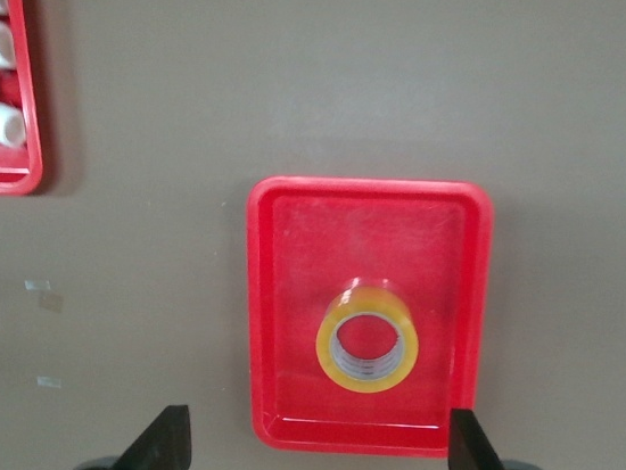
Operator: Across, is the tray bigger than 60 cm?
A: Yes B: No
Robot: B
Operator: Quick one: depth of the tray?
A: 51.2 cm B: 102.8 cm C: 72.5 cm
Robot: A
